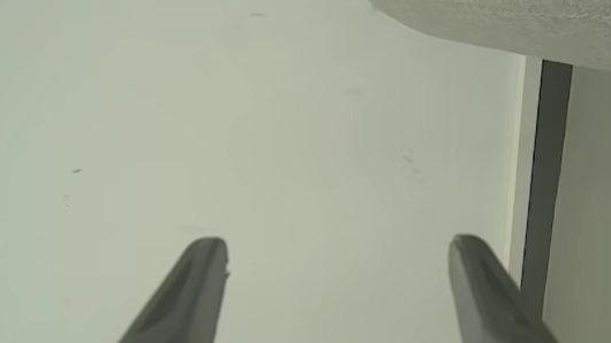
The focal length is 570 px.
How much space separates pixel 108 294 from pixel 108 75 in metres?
0.261

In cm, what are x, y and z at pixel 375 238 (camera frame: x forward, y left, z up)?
(70.7, -8.9, -8.6)

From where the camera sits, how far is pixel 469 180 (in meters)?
0.696

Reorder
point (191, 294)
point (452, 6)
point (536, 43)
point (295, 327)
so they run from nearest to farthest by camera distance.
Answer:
point (191, 294) → point (536, 43) → point (452, 6) → point (295, 327)

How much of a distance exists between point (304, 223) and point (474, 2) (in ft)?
1.486

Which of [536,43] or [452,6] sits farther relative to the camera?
[452,6]

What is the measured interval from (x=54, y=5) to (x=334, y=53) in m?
0.279

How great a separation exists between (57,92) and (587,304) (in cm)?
66.7

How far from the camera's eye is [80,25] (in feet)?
1.933

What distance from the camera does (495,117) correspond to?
0.674m

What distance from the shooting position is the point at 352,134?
0.660 metres

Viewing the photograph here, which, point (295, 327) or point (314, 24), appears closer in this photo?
point (314, 24)

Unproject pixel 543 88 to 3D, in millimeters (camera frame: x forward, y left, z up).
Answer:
(655, -283, 100)

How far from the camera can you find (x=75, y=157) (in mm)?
628

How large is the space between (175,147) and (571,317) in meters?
0.552

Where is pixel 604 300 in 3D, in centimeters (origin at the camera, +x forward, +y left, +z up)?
(64.2, -36.9, -15.8)

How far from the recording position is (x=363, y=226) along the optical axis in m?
0.700

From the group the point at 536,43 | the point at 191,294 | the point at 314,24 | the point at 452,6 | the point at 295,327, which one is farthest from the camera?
the point at 295,327

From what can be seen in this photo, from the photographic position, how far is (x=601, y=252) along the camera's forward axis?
642 mm

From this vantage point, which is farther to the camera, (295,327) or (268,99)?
(295,327)

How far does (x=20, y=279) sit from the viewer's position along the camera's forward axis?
660mm

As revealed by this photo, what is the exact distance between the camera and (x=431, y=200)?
70.0cm

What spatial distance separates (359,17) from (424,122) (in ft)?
0.468
